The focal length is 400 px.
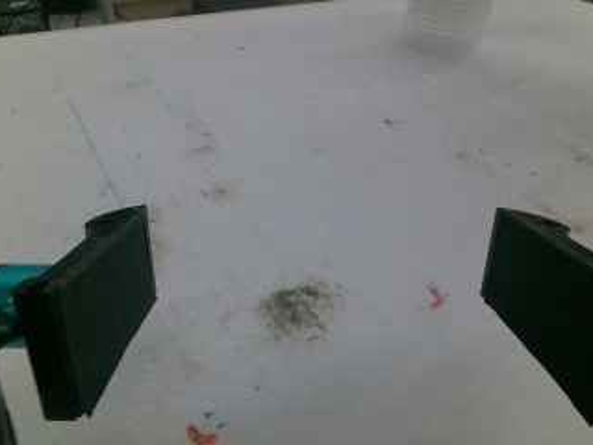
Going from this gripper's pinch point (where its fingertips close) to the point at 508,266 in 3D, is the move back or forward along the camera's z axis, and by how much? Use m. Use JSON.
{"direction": "back", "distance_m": 0.021}

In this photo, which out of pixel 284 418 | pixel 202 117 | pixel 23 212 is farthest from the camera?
pixel 202 117

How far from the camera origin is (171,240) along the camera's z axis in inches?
6.45

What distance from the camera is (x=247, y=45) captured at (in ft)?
1.116

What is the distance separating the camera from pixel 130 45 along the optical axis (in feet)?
1.046

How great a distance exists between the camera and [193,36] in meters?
0.348

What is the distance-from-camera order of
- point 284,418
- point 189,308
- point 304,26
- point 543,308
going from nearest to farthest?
point 543,308
point 284,418
point 189,308
point 304,26

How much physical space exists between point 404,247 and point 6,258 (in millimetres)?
160

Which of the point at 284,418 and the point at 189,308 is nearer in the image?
the point at 284,418

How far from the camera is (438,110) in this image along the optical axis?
0.277 m

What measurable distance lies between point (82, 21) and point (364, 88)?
1.778 meters

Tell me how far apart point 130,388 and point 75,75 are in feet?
0.784

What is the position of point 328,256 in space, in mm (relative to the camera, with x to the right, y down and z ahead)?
(13, 14, 165)

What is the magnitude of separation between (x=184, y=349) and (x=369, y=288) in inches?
2.81

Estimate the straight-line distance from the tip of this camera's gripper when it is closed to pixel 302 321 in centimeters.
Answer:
4.0

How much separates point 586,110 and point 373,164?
192mm

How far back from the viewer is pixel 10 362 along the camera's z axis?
4.17 inches

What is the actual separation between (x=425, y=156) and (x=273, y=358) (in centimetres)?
15.3

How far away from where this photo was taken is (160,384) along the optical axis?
0.390ft

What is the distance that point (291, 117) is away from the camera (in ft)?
0.821

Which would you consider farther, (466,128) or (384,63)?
(384,63)

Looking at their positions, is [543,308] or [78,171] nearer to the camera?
[543,308]

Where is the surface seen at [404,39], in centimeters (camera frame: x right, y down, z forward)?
(10.2, -17.3, 38.2)

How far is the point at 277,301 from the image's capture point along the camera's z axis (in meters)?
0.146

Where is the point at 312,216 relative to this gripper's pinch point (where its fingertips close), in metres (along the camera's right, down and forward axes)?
(0.001, -0.009, 0.071)

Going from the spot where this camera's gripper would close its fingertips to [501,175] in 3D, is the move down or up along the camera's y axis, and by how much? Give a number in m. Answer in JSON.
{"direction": "up", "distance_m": 0.032}

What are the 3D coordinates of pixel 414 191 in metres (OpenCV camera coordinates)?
(0.059, -0.015, 0.204)
